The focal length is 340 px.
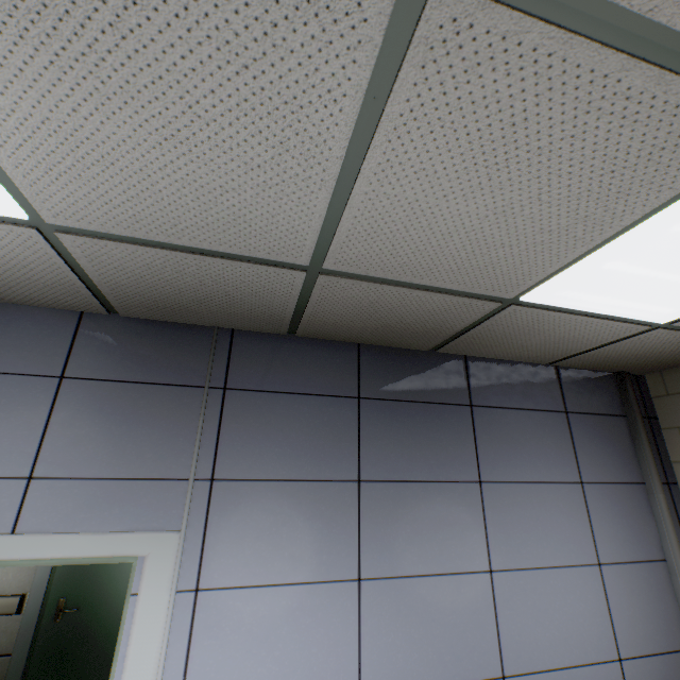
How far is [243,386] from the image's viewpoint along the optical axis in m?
2.00

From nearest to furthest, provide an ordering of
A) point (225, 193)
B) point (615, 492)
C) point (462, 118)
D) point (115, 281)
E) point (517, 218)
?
point (462, 118) → point (225, 193) → point (517, 218) → point (115, 281) → point (615, 492)

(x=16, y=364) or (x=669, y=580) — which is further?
(x=669, y=580)

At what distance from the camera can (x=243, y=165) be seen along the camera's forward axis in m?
0.96

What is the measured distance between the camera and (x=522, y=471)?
228cm

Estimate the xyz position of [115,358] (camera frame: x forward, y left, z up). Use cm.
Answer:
(187, 124, -10)

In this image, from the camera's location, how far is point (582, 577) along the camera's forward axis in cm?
214

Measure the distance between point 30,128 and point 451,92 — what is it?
105cm

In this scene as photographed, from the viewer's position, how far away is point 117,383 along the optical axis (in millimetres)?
1835

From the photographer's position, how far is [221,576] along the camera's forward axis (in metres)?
1.67

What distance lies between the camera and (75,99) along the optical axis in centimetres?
80

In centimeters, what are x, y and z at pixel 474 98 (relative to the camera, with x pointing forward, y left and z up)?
(78, -31, 55)

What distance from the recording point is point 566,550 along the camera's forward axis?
217 centimetres

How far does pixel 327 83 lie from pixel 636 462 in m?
3.25

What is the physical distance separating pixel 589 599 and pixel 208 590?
7.41ft

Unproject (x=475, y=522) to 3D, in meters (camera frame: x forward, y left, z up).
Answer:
(2.08, -0.83, -1.12)

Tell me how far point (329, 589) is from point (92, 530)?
3.90 feet

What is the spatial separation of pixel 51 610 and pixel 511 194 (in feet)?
18.9

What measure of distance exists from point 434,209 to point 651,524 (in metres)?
2.88

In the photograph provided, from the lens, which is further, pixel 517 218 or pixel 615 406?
pixel 615 406

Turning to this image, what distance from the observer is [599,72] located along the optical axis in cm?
72

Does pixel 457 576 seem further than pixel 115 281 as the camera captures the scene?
Yes

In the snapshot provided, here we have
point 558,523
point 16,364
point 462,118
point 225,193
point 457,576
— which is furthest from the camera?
point 558,523
